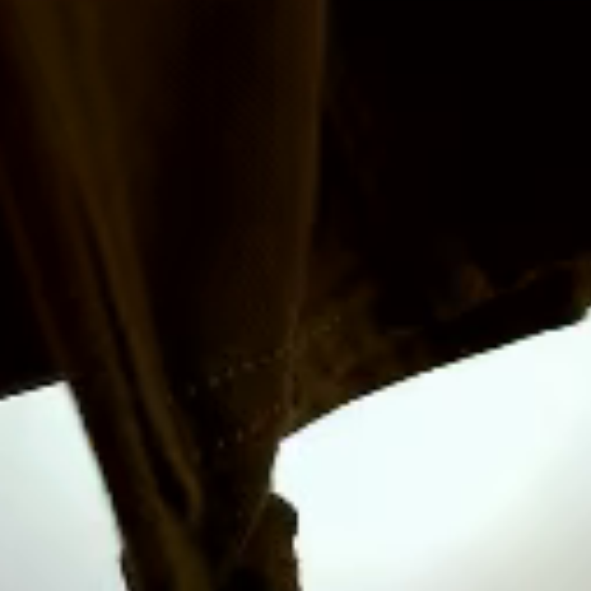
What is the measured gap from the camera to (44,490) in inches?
12.34

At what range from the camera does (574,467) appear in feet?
1.01

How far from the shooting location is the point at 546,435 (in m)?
0.31

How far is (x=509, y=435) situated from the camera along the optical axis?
1.008 feet

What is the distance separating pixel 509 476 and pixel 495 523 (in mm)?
15

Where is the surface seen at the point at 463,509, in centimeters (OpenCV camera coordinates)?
(4.9, 6.2, 31.3)

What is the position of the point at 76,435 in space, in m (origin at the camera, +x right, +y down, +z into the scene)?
(-0.064, 0.041, 0.310)

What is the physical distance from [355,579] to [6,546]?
0.355ft

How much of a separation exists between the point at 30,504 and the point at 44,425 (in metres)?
0.03

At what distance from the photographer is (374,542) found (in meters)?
0.32

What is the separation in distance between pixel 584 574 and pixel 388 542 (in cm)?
5.7

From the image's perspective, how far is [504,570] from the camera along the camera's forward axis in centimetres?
31.7

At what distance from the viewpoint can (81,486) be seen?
0.31 m

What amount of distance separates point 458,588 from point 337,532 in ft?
0.13

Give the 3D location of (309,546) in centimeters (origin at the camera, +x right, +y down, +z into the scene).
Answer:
(0.5, 7.5, 31.7)

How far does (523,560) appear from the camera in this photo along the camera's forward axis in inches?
12.45

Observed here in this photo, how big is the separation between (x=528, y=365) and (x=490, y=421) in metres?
0.02

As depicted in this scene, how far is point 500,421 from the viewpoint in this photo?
0.31m
